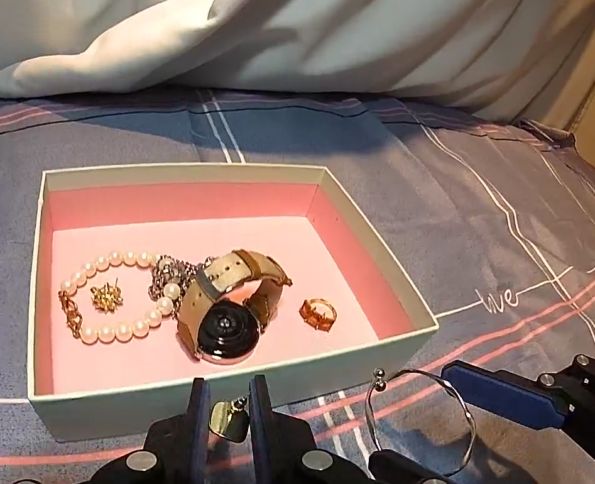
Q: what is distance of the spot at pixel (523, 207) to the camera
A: Maybe 44.9 centimetres.
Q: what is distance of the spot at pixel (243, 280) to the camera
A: Maybe 17.1 centimetres.
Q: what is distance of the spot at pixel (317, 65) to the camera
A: Maybe 37.7 centimetres.
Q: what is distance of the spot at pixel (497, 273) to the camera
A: Maybe 33.6 centimetres.
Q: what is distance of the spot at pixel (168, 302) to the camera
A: Maybe 20.2 centimetres.
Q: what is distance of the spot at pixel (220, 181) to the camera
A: Maybe 26.1 centimetres.
